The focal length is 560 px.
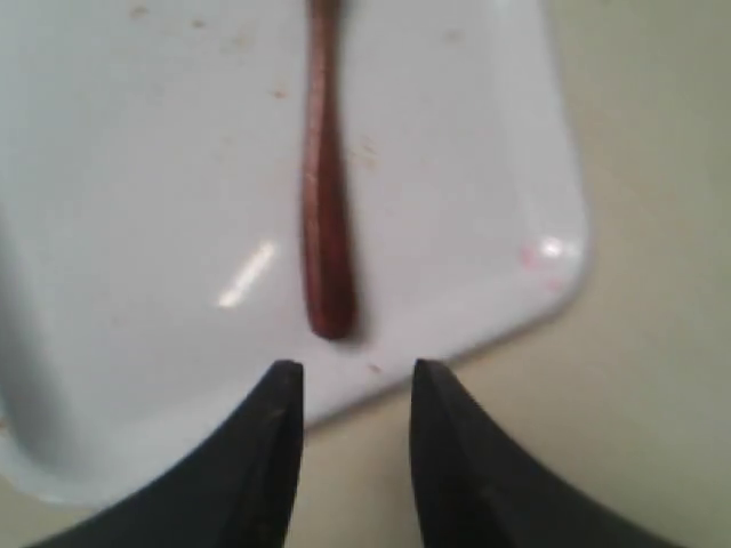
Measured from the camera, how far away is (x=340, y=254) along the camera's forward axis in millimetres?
177

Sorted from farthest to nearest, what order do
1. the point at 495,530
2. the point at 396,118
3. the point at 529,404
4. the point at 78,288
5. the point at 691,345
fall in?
the point at 691,345
the point at 529,404
the point at 396,118
the point at 78,288
the point at 495,530

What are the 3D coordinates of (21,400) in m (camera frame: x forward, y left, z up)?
(0.147, 0.089, -0.039)

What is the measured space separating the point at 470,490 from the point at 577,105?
0.185 meters

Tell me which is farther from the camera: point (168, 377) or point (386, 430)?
point (386, 430)

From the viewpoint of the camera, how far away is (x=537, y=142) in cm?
20.8

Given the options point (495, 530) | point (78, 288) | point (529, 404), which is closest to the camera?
point (495, 530)

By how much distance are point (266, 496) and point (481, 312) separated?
13.8 centimetres

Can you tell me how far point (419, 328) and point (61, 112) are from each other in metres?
0.125

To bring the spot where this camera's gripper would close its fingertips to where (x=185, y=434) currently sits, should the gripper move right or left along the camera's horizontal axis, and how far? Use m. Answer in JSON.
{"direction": "left", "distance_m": 0.051}

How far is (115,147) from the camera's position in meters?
0.157

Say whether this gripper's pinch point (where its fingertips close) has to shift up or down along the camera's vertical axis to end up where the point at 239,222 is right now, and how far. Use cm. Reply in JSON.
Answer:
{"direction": "up", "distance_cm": 4.1}

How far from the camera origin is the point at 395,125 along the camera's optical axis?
18.9 centimetres

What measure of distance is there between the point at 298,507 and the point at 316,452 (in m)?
0.017

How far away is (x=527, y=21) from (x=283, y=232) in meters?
0.120

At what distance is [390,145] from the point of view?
0.619 feet

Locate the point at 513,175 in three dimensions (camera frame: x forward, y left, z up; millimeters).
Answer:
(206, -55, 28)

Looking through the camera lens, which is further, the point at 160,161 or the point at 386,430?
the point at 386,430

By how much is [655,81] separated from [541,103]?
63 millimetres

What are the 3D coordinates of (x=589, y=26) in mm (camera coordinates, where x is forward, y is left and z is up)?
(223, -89, 88)

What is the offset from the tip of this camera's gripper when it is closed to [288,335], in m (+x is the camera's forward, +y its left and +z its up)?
(0.056, 0.023, 0.006)

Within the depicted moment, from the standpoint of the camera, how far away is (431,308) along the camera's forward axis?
0.637ft

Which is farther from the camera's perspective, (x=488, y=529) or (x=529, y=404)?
(x=529, y=404)

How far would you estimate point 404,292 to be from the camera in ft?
0.626

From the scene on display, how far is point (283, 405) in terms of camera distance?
93 mm

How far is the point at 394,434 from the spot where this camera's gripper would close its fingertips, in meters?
0.078

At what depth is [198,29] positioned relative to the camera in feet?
0.542
